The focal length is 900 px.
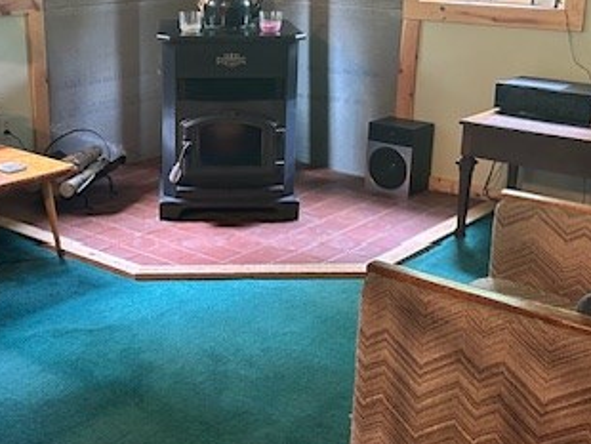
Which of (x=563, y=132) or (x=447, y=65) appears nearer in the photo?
(x=563, y=132)

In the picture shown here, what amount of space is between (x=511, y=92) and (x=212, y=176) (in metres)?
1.46

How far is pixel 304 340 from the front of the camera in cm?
324

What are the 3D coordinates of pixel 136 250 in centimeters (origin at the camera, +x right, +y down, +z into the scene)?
(-71, 13, 400)

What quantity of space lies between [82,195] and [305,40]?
1.65 meters

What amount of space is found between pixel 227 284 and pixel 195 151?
0.95 meters

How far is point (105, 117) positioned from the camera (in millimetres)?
5132

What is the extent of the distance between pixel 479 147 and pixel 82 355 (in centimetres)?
211

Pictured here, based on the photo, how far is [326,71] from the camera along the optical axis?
5312mm

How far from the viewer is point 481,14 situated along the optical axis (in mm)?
4673

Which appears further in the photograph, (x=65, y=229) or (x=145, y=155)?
(x=145, y=155)

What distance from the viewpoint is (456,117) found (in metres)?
4.92

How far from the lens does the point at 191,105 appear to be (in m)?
4.34

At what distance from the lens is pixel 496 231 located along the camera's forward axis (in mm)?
2922

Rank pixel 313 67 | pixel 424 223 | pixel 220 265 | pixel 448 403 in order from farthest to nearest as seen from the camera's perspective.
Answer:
pixel 313 67, pixel 424 223, pixel 220 265, pixel 448 403

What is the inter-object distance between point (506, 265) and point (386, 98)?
7.74 feet

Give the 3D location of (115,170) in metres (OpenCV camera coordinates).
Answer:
(-1.04, -0.30, 5.12)

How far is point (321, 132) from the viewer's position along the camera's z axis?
17.8 ft

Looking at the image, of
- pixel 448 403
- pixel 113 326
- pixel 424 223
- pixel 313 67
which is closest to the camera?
pixel 448 403

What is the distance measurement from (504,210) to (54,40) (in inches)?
110

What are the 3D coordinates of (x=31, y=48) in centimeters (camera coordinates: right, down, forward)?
(-138, -91, 457)

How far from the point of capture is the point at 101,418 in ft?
8.85

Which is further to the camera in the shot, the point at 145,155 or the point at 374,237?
the point at 145,155
